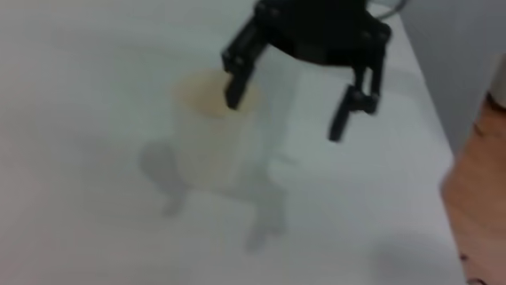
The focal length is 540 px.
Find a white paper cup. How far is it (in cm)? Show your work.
Position in the image: (213, 142)
Edge pixels: (216, 70), (216, 189)
Span in the image = 189 - 70 = 119 px
Actual span ≈ 9.6 cm
Distance = focal length * actual span / span in the image = 540 * 9.6 / 119 = 43.6 cm
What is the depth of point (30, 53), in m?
0.587
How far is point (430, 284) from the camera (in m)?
0.385
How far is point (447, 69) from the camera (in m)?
0.871
